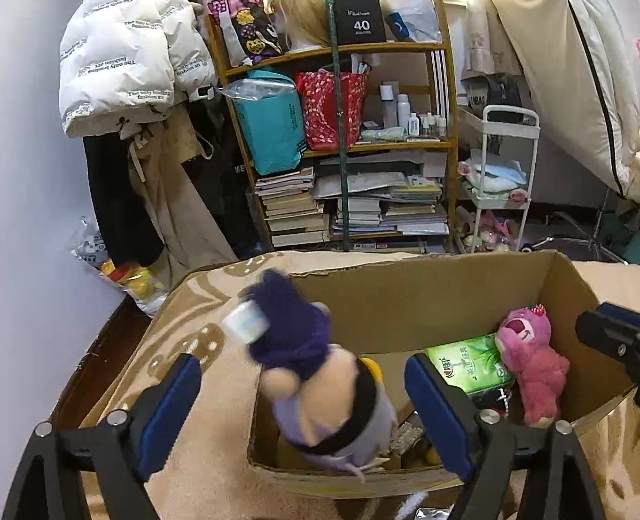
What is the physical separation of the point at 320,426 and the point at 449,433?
5.1cm

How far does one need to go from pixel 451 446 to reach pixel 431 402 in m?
0.019

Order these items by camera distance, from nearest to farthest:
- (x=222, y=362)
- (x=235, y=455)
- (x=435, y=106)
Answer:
(x=235, y=455) < (x=222, y=362) < (x=435, y=106)

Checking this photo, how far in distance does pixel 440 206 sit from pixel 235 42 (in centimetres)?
87.1

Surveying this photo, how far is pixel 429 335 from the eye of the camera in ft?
0.810

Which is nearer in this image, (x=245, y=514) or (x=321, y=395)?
(x=321, y=395)

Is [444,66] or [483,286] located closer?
[483,286]

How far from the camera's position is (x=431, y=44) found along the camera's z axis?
61.6 centimetres

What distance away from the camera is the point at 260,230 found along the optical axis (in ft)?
3.427

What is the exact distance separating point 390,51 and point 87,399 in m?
1.583

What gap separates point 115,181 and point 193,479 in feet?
2.662

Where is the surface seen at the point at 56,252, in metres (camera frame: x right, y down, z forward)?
(-0.875, -0.046, 0.668)

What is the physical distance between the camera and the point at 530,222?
3.591 ft

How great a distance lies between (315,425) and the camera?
9.9 cm

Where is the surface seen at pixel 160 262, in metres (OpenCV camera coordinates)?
(-0.541, 0.001, 0.880)

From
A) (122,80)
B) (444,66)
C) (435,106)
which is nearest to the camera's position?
(122,80)

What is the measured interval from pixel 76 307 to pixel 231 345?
2.898 feet

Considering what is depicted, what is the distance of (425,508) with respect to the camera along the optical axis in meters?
0.146

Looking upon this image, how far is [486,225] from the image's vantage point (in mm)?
972

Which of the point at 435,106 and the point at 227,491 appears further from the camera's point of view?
the point at 435,106

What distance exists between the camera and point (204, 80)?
0.647 m

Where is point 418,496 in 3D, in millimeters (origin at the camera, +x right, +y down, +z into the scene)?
(79, 176, 156)

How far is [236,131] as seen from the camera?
0.804 metres
